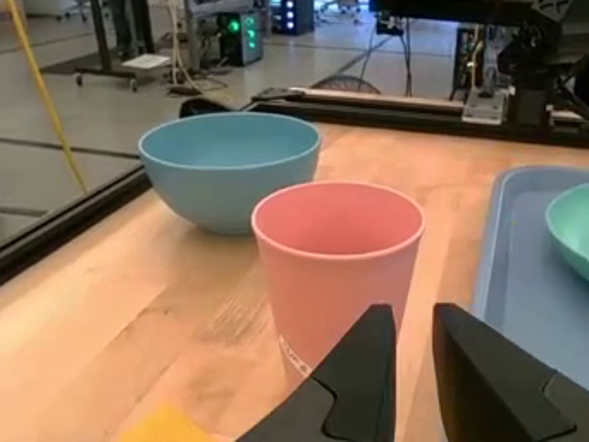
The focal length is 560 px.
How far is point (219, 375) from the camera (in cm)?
31.3
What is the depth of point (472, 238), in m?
0.472
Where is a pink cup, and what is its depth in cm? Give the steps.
Location: (338, 274)
Endpoints: (268, 288), (418, 251)
Size in the image = √((418 - 268)² + (288 - 251)²) = 154 px
True size ≈ 7.0 cm
Distance from the camera = focal length · true size / size in the image = 560 · 7.0 / 154 = 25.5 cm
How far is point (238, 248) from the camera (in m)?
0.442
